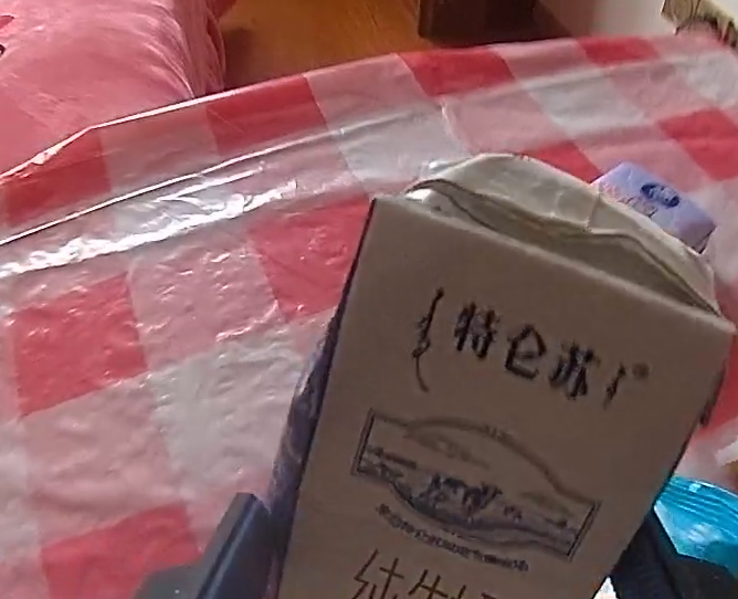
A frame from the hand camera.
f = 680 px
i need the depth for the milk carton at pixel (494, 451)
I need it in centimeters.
I'd estimate 9.4 centimeters.
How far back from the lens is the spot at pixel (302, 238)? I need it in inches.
Roughly 11.4 inches.
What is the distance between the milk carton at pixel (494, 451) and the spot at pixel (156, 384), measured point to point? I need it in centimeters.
My estimate is 18.1 centimeters.
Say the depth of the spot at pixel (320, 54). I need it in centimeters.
I'd say 145.4 centimeters.
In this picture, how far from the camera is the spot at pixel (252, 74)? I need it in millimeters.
I'd estimate 1411 millimeters.
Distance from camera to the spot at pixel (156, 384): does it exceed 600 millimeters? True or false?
False
